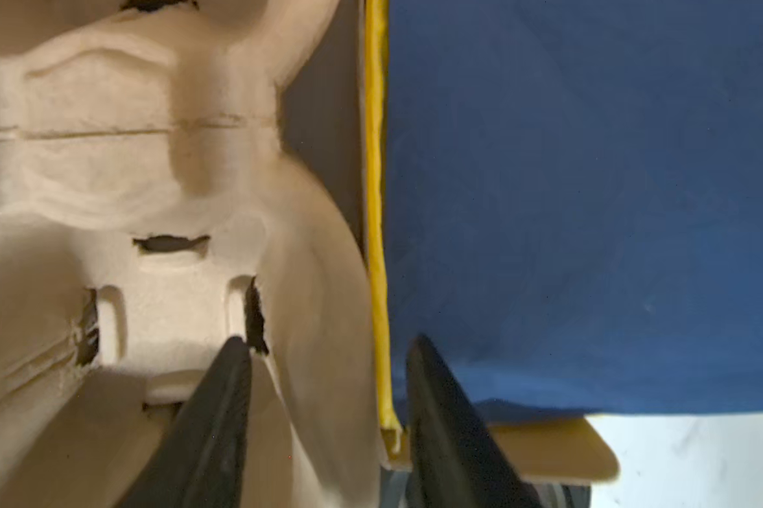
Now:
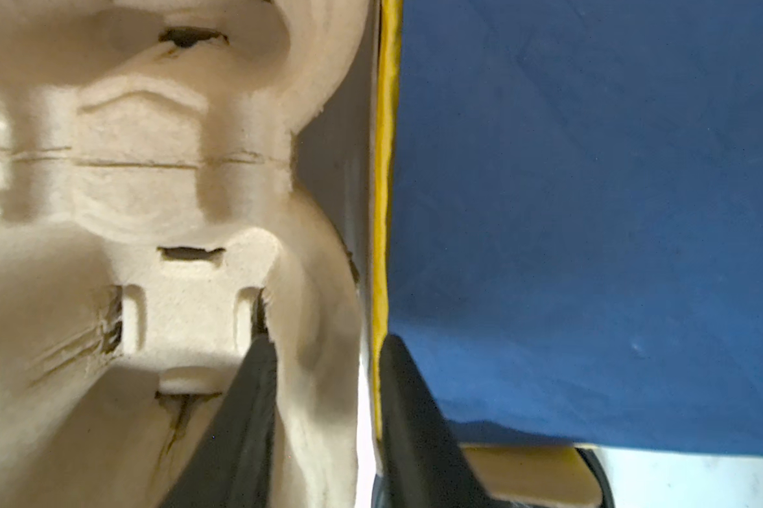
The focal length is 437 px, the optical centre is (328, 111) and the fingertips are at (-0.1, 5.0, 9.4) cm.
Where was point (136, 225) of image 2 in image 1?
[102, 204]
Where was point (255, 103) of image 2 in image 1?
[232, 60]
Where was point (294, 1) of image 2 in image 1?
out of view
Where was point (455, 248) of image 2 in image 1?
[456, 216]
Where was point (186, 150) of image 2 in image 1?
[154, 111]
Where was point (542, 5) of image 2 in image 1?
out of view
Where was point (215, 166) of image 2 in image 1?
[190, 131]
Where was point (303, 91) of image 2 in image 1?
[286, 33]
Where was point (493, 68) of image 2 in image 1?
[489, 18]
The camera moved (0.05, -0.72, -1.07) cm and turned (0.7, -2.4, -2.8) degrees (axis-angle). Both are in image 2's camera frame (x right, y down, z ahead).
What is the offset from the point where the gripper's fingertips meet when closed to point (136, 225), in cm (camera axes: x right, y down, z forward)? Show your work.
In image 1: (102, 204)
Lens distortion: small, but non-square pixels can throw off triangulation
Depth by eye ≈ 9.9 cm
Right of the camera ≈ -4.4 cm
Down from the camera ≈ 2.4 cm
Offset = (right, down, depth) - fingertips = (-4.4, 2.4, 9.9) - (-0.1, 5.0, 9.4) = (-4.3, -2.6, 0.5) cm
If I closed now, would that point be between the fingertips? no
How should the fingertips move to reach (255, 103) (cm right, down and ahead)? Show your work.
In image 1: (232, 60)
Lens distortion: small
Without the rotation = (232, 60) rotated by (-0.7, 2.4, 2.8) degrees = (254, 62)
Shift in y = 62 - 103 = -41 px
Pixels from centre = 62 - 111 = -49 px
Depth = (focal length * move down - pixels from centre * move ahead) / shift = (437 * (-0.72) - (-49) * (-1.07)) / (-41) = (-314.64 - 52.43) / (-41) = -367.07 / (-41) = 9.0 cm
Right of the camera = (x - centre x) * depth / focal length = (255 - 328) * 9.0 / 437 = -1.5 cm
Down from the camera = (y - centre y) * depth / focal length = (103 - 111) * 9.0 / 437 = -0.2 cm
Offset = (right, down, depth) - fingertips = (-1.5, -0.2, 9.0) - (-0.1, 5.0, 9.4) = (-1.4, -5.2, -0.4) cm
If I closed now, would that point be between the fingertips? no
